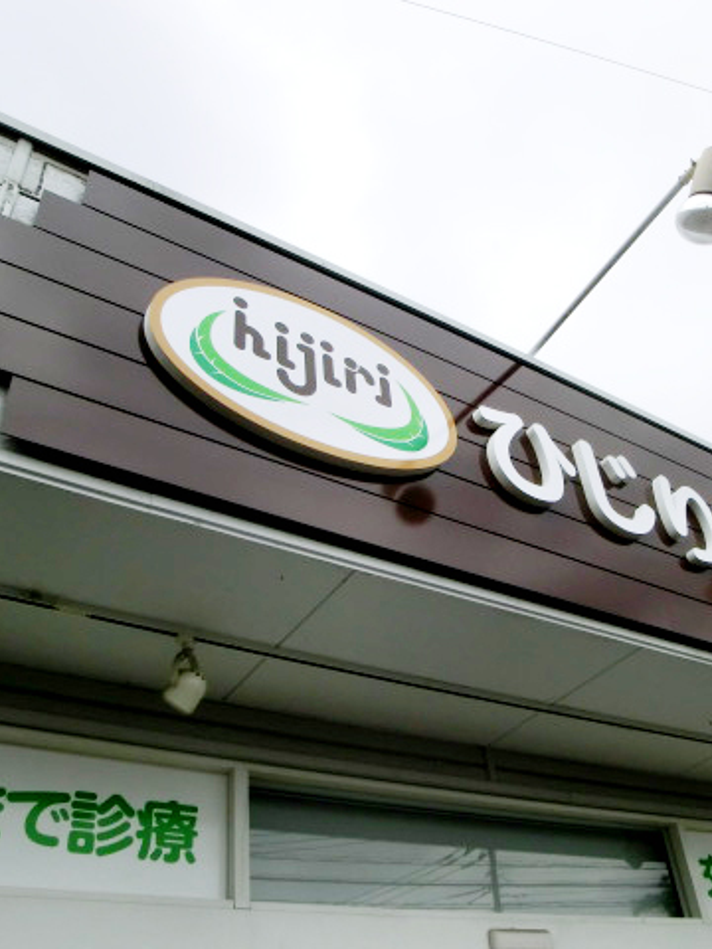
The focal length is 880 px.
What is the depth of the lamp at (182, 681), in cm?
203.1
